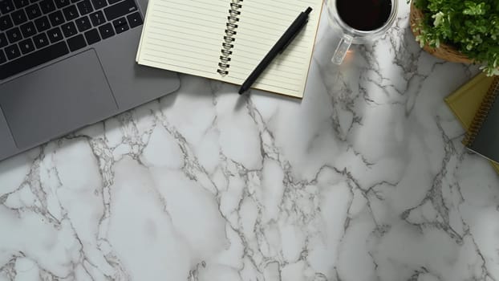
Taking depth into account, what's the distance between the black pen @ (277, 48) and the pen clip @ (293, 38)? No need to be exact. around 1 inch
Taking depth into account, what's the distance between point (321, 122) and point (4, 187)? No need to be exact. around 17 inches
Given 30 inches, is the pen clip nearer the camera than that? no
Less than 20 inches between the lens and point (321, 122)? no
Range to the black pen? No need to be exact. around 43 inches
